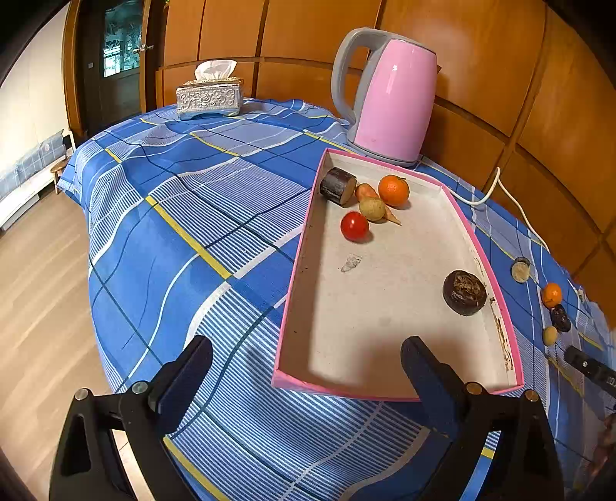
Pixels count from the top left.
To reach the dark cut fruit at pixel (465,295), does the pink tray at pixel (345,327) need to go left or right, judging by the image?
Right.

For the red tomato at pixel (354,225), the stationary target, which direction must the blue checked cloth at pixel (195,209) be moved horizontally in the image?
Right.

If the blue checked cloth at pixel (195,209) were picked up and set down at the yellowish fruit at pixel (373,207), which way would it have moved across the image: left or right?
Right.

